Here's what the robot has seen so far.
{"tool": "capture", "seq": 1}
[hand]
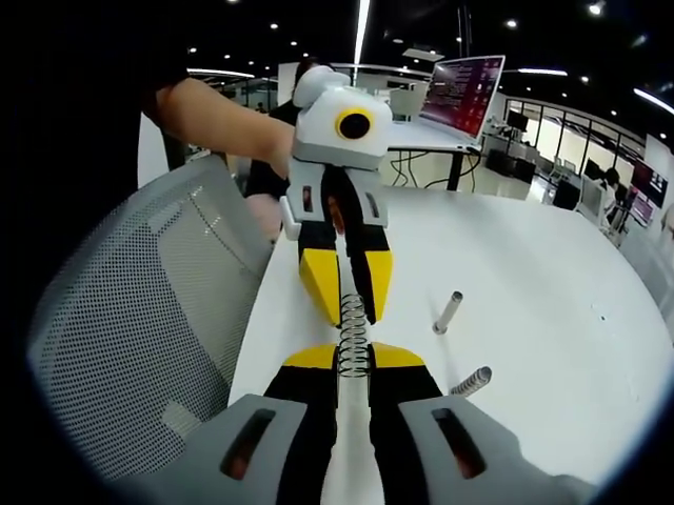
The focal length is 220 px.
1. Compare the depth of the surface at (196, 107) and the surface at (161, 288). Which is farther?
The surface at (196, 107).
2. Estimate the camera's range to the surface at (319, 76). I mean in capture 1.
Around 139 mm.
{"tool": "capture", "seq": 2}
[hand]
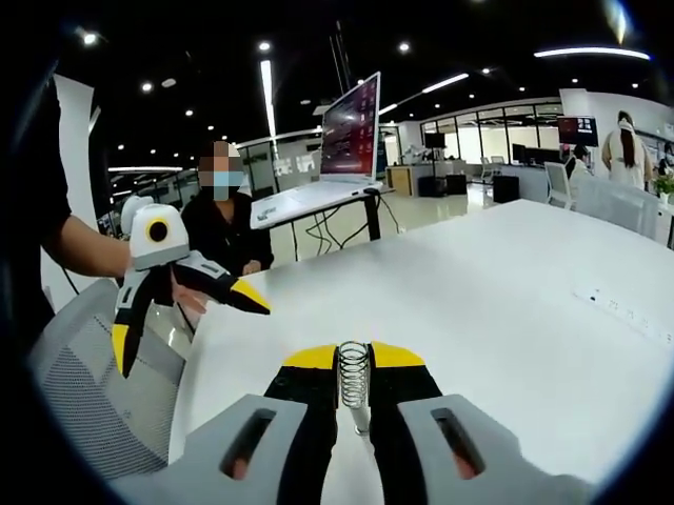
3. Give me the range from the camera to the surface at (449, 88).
Around 3885 mm.
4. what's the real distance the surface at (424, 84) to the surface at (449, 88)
Around 720 mm.
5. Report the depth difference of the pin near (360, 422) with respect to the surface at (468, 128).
Around -4465 mm.
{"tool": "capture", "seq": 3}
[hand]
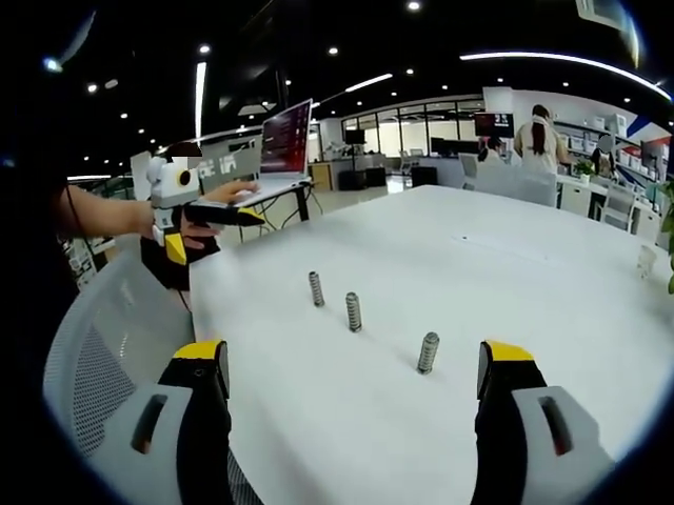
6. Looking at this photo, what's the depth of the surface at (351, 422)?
Around 163 mm.
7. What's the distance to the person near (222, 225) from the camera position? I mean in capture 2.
Around 761 mm.
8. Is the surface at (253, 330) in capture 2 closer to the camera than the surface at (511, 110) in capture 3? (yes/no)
Yes.
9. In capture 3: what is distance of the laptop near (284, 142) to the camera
Around 659 mm.
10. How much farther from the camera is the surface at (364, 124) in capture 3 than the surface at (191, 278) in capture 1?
5318 mm.
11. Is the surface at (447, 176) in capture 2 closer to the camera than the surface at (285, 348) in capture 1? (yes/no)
No.
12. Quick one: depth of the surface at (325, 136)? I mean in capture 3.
Around 5441 mm.
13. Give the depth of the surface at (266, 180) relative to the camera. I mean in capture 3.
Around 738 mm.
